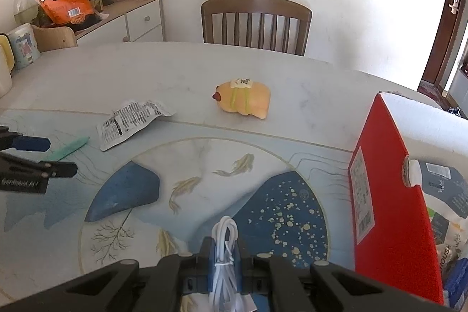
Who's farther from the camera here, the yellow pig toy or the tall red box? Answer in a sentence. The yellow pig toy is further away.
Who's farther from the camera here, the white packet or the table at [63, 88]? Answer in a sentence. The table is further away.
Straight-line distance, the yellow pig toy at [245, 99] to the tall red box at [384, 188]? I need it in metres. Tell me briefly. Estimated: 0.205 m.
